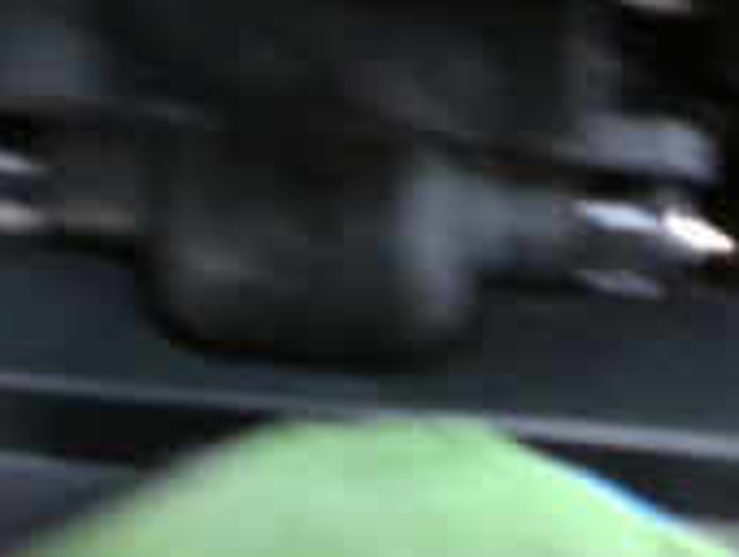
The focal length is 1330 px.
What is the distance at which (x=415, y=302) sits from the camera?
89 millimetres

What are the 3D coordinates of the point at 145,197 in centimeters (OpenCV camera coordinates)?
(-1.5, -0.5, 9.0)

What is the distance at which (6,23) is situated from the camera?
64 mm

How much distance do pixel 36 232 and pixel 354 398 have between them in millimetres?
25

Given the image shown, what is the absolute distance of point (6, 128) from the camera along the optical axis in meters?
0.093

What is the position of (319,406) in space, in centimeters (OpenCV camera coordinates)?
(-0.3, 0.8, 8.8)

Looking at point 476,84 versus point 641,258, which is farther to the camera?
point 641,258

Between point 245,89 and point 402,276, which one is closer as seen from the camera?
point 245,89

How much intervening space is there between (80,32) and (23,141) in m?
0.030

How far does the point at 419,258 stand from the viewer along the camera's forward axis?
0.089 m

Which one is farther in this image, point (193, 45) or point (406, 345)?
point (406, 345)

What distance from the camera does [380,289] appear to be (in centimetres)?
8.8

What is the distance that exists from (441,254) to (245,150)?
0.59 inches

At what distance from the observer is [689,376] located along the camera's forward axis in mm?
90

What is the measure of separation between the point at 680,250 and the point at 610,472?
17mm

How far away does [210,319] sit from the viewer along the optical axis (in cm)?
8.9

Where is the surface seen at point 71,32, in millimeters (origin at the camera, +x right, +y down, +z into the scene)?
(-14, -12, 64)

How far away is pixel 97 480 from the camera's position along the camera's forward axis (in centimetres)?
9.5

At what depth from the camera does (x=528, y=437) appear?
0.089 meters
